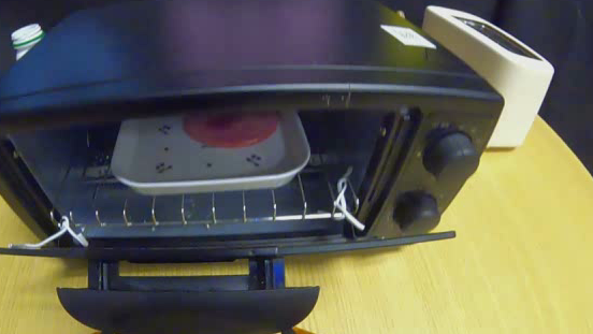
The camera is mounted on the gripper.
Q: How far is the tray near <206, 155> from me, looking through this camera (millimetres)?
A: around 265 mm
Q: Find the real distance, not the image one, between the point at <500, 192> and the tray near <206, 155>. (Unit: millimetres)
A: around 347 mm
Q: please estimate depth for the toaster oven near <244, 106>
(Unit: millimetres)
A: around 150 mm
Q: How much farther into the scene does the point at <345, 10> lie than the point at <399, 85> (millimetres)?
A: around 106 mm
